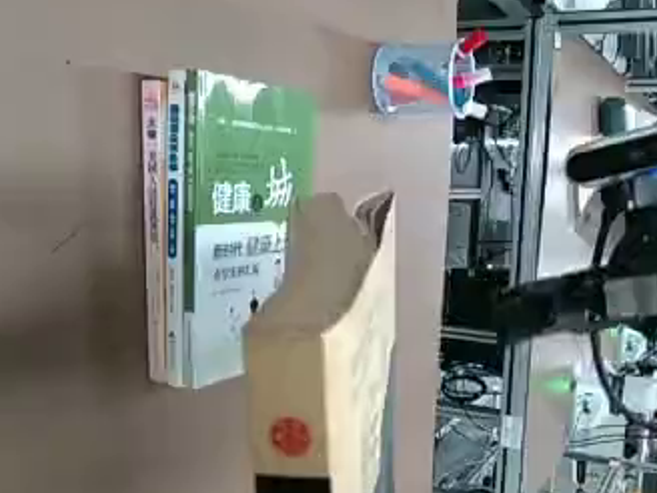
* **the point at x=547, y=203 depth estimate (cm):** 180.8
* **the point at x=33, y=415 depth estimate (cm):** 51.2
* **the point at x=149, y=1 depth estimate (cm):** 59.8
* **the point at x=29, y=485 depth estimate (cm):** 51.0
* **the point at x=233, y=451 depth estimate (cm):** 72.1
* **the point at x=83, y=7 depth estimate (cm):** 54.1
